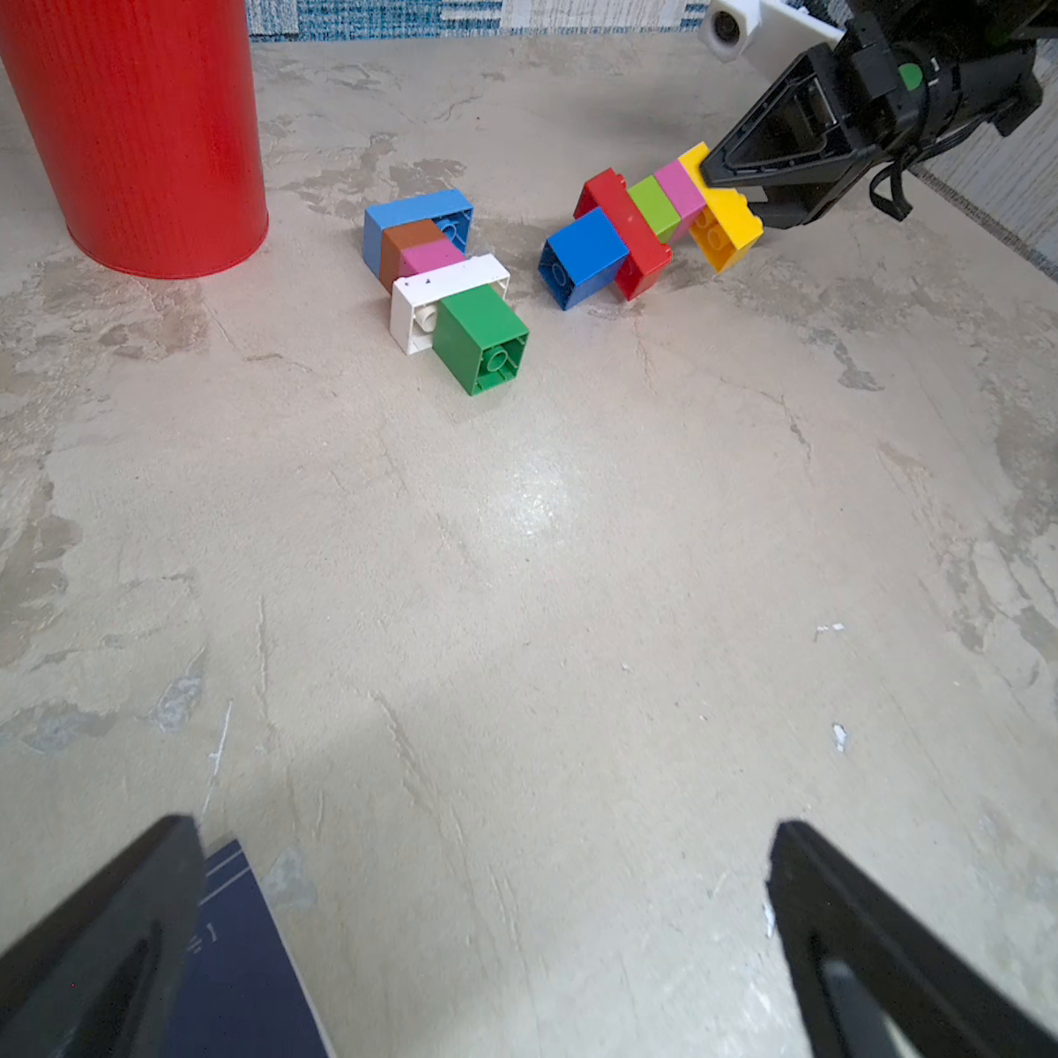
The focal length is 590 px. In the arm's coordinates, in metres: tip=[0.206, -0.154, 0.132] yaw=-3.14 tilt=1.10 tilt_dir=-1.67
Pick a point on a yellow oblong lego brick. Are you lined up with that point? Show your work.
Yellow oblong lego brick: at (727, 229)
Going straight down, the gripper lands at: (422, 907)
Gap right in the image ~ 0.160 m
Gap up in the image ~ 0.328 m
Image right, in the arm's axes = (cos(yaw), sin(yaw)) = (cos(-3.14), sin(-3.14)) = (-1.000, -0.002)
Image up, in the arm's axes = (-sin(yaw), cos(yaw)) = (0.002, -1.000)
Move = gap right * image right + gap up * image up = 0.160 * (-1.000, -0.002) + 0.328 * (0.002, -1.000) = (-0.159, -0.328) m
Target = tip + move = (0.206, -0.154) + (-0.159, -0.328) = (0.047, -0.482) m
Length of the move = sqrt((-0.159)**2 + (-0.328)**2) = 0.365 m
Lined up (within 0.02 m)? 0.365 >= 0.02, so no
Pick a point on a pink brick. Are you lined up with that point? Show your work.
Pink brick: at (674, 182)
Going straight down, the gripper lands at: (422, 907)
Gap right in the image ~ 0.124 m
Gap up in the image ~ 0.347 m
Image right, in the arm's axes = (cos(yaw), sin(yaw)) = (cos(-3.14), sin(-3.14)) = (-1.000, -0.002)
Image up, in the arm's axes = (-sin(yaw), cos(yaw)) = (0.002, -1.000)
Move = gap right * image right + gap up * image up = 0.124 * (-1.000, -0.002) + 0.347 * (0.002, -1.000) = (-0.123, -0.347) m
Target = tip + move = (0.206, -0.154) + (-0.123, -0.347) = (0.083, -0.501) m
Length of the move = sqrt((-0.123)**2 + (-0.347)**2) = 0.368 m
Lined up (within 0.02 m)? 0.368 >= 0.02, so no
